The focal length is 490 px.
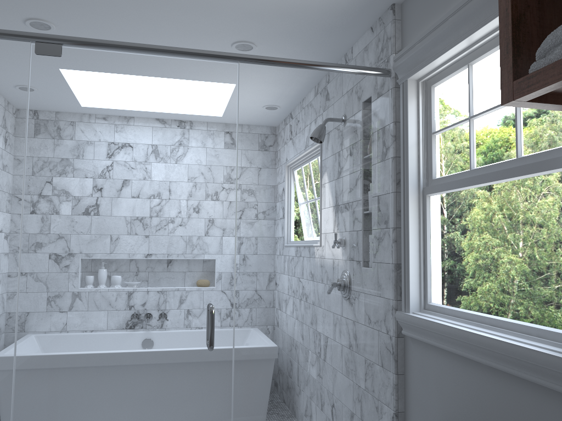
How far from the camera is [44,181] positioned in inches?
246

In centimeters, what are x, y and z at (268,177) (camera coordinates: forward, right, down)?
(713, -19, -49)

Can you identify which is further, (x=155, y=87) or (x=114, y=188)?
(x=155, y=87)

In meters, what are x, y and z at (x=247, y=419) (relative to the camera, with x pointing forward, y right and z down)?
(4.93, -0.34, 2.12)

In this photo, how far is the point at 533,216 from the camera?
40.0 feet

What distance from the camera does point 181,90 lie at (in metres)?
7.15

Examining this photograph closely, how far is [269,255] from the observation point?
658 cm

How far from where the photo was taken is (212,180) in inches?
269

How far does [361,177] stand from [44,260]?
3.90 meters

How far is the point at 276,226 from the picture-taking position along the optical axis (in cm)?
681

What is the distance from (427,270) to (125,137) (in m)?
5.62

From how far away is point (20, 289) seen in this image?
5592 millimetres

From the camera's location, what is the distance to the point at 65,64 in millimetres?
6058

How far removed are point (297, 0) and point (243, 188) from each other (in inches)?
187

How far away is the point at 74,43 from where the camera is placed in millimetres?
1954

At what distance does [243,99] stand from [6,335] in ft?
13.7

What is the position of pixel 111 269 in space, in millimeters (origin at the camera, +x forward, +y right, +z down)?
(5953, -2071, 722)

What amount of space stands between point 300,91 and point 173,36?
14.6ft

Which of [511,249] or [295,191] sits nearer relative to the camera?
[511,249]

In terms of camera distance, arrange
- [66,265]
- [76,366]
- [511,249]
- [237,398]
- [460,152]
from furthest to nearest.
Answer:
1. [460,152]
2. [511,249]
3. [66,265]
4. [237,398]
5. [76,366]

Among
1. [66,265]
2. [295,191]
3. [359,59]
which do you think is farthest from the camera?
[295,191]

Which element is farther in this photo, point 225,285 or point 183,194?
point 183,194

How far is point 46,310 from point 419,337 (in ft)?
15.8
